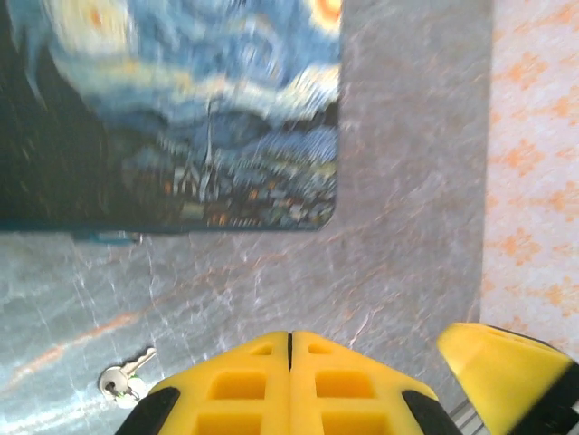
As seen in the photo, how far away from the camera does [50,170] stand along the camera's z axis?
9.4 cm

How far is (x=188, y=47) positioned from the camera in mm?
120

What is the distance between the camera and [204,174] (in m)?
0.126

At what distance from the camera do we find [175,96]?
117 mm

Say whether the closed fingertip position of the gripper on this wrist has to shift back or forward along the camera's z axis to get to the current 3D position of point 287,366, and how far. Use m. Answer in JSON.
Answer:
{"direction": "back", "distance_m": 0.022}

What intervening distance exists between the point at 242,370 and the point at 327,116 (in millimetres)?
130

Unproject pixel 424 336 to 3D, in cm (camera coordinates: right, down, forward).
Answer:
(16.5, 13.9, 41.8)

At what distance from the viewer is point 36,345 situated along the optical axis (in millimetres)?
155

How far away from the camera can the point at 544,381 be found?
179 mm

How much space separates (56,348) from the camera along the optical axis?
0.526 feet

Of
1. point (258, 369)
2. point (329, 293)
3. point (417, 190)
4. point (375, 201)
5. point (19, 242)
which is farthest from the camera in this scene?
point (417, 190)

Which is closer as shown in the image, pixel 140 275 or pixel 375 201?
pixel 140 275

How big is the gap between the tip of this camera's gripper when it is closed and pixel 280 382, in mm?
28

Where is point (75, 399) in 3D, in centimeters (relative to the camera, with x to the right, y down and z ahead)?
(-9.9, 8.5, 16.6)

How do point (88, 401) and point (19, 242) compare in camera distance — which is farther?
point (88, 401)

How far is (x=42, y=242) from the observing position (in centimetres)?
15.6

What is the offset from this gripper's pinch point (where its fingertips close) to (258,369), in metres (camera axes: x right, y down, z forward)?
(-0.007, -0.004, -0.022)

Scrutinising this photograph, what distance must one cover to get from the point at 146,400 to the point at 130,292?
0.441 feet

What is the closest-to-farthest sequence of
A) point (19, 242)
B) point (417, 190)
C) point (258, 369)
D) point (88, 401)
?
point (258, 369) → point (19, 242) → point (88, 401) → point (417, 190)

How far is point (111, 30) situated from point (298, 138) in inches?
3.20

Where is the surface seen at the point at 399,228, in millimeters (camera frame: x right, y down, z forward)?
(119, 11, 369)

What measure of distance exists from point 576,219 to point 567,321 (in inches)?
5.74

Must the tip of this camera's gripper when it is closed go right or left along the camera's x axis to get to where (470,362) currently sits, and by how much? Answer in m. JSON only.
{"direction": "right", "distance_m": 0.097}

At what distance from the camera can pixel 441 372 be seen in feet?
1.492

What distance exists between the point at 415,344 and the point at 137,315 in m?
0.327

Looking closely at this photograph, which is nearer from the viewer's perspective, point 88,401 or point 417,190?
point 88,401

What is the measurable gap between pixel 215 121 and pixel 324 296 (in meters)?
0.197
